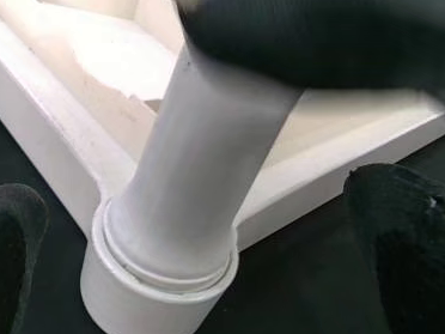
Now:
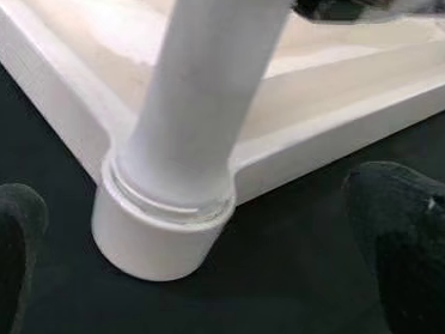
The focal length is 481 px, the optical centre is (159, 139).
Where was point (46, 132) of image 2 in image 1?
[37, 180]
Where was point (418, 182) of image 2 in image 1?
on the gripper
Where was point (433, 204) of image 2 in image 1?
on the gripper
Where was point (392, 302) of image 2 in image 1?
on the gripper
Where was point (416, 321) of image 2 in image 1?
on the gripper
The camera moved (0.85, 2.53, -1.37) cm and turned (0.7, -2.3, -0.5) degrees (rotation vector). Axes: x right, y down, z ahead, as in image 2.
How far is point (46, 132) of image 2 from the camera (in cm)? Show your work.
Match in image 1: (37, 180)
Lens distortion: small
Without the rotation = (37, 180) rotated by (-0.7, 2.3, 0.5) degrees = (57, 185)
Shift in y = 185 - 132 = 53 px
Pixels from centre = 185 - 139 = 46 px
Depth = (focal length * move down - pixels from centre * move ahead) / shift = (481 * 2.53 - 46 * (-1.37)) / 53 = (1216.93 - (-63.02)) / 53 = 1279.95 / 53 = 24.2 cm
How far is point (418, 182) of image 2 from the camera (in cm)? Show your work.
Match in image 1: it moves with the camera, so can't triangulate
Estimated depth ≈ 8.1 cm
